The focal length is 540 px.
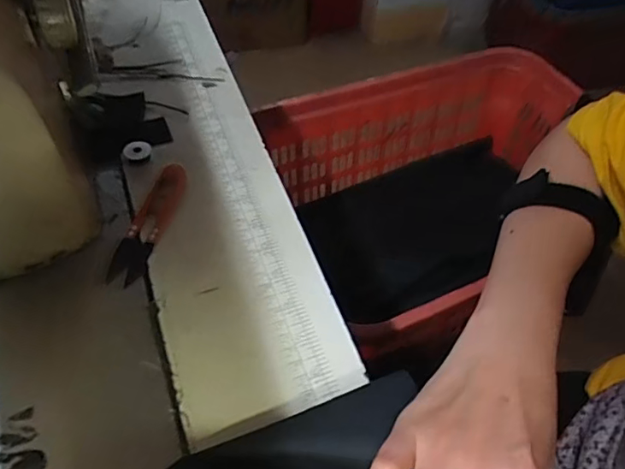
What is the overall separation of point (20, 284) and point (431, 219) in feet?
1.95

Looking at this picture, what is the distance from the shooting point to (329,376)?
0.33m

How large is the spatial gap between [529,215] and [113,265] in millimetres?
279

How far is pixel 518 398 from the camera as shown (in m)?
0.26

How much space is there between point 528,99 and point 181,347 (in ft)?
2.62

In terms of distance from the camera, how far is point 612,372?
1.562 feet

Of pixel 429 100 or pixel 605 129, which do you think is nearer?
pixel 605 129

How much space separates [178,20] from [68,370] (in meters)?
0.37

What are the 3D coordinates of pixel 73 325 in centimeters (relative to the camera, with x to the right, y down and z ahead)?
(-14.6, 5.6, 34.4)

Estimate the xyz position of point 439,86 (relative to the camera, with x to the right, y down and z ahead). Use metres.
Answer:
(0.213, -0.247, 0.891)

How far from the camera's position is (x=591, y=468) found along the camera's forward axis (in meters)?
0.42

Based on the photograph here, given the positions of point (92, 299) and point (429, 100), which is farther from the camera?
point (429, 100)

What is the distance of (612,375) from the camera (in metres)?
0.47

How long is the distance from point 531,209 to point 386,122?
1.962ft

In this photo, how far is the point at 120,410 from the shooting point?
313 mm

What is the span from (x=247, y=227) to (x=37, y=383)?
162mm

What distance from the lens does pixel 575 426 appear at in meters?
0.45

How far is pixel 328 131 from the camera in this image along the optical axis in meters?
0.89

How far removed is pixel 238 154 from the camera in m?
0.44

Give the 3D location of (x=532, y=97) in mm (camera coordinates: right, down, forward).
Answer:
(382, -237, 913)

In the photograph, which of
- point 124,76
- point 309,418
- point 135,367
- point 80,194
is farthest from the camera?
point 124,76

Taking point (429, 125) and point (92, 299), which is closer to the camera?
point (92, 299)

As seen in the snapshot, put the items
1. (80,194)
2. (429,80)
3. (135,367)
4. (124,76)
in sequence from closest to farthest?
(135,367), (80,194), (124,76), (429,80)
